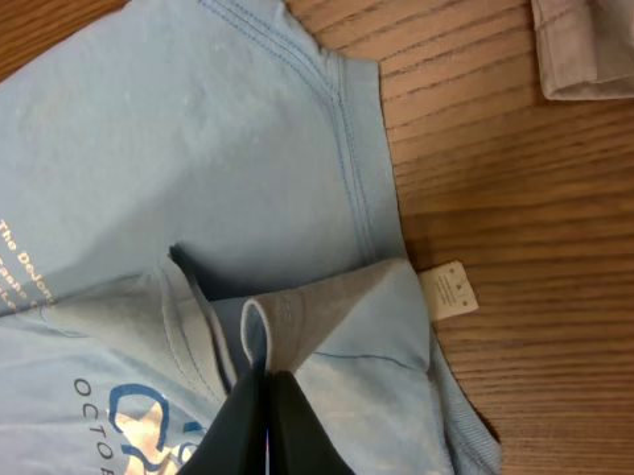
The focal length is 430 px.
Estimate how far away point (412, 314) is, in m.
0.211
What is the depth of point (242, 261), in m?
0.244
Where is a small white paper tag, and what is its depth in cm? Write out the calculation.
Location: (449, 296)
Edge pixels: (439, 267), (455, 315)
Span in the image = sqrt((455 - 439)^2 + (315 - 267)^2) = 51 px
True span ≈ 2.5 cm
Distance = focal length * true span / span in the image = 430 * 2.5 / 51 = 21.1 cm
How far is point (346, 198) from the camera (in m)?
0.215
